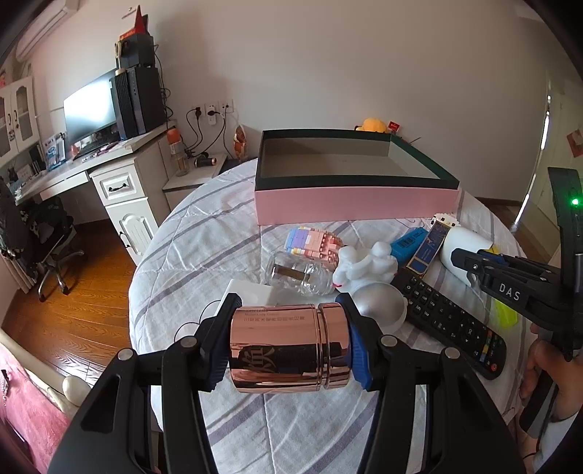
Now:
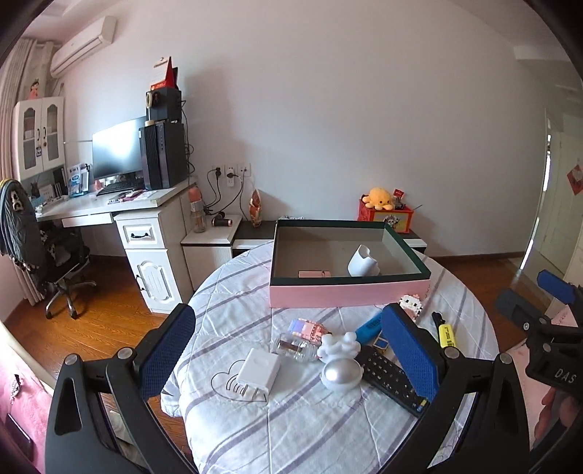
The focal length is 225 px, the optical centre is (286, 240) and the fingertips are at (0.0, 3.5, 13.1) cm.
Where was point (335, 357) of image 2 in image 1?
[362, 284]
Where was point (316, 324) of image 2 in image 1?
[326, 233]
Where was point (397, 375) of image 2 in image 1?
[449, 310]
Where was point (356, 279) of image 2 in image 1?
[369, 178]
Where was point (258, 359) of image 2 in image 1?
[242, 293]
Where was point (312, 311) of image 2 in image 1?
[316, 225]
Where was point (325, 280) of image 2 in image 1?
[328, 179]
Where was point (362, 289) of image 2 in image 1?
[378, 194]
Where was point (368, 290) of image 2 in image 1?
[386, 198]
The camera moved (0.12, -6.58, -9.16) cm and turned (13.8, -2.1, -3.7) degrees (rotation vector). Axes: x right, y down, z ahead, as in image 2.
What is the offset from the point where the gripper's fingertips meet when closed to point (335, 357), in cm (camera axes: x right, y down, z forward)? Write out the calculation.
In image 1: (362, 284)
Lens distortion: too large to triangulate
Depth ~ 23.3 cm
Right of the camera ~ 5.7 cm
Down from the camera ~ 13.8 cm
From the fingertips = (right, down, depth) - fingertips = (5.7, 13.8, 23.3) - (0.0, 3.5, 13.1) = (5.7, 10.3, 10.2) cm
Is that point where the fingertips would close? no
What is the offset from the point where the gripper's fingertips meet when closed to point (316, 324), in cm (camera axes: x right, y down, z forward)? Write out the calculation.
In image 1: (326, 233)
Lens distortion: too large to triangulate
Depth ~ 26.6 cm
Right of the camera ~ 3.8 cm
Down from the camera ~ 10.6 cm
From the fingertips = (right, down, depth) - fingertips = (3.8, 10.6, 26.6) - (0.0, 3.5, 13.1) = (3.8, 7.1, 13.5) cm
Is that point where the fingertips would close? no
